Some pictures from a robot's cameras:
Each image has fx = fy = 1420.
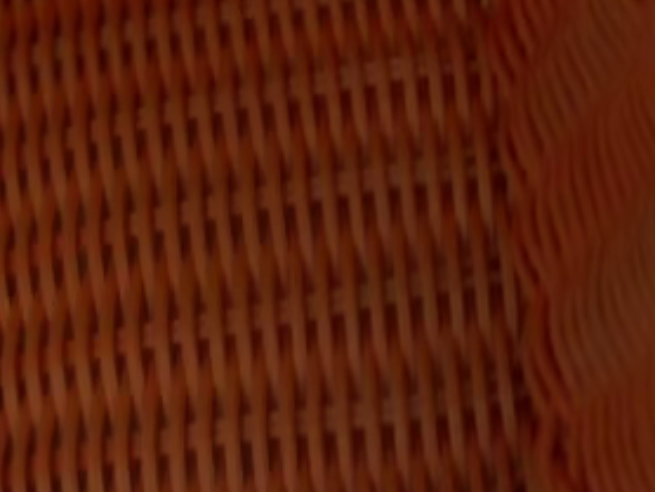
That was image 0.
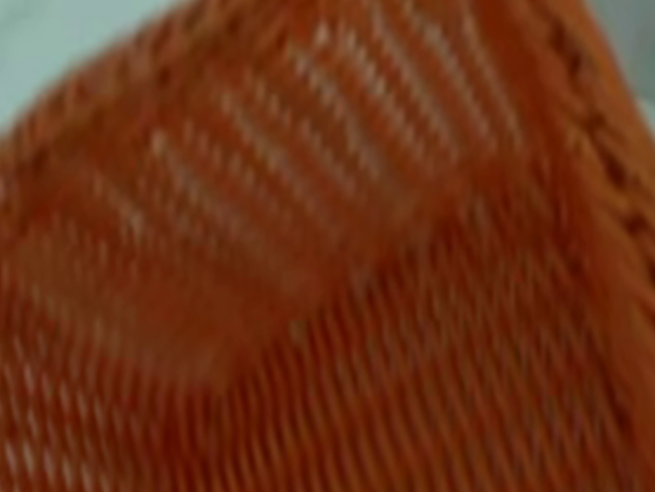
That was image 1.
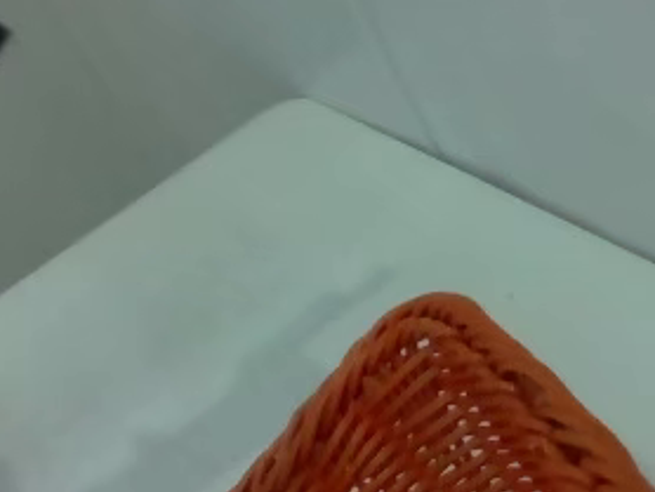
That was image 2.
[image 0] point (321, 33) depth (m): 0.331
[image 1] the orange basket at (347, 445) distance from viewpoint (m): 0.405
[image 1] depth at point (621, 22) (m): 0.419
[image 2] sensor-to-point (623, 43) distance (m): 0.514
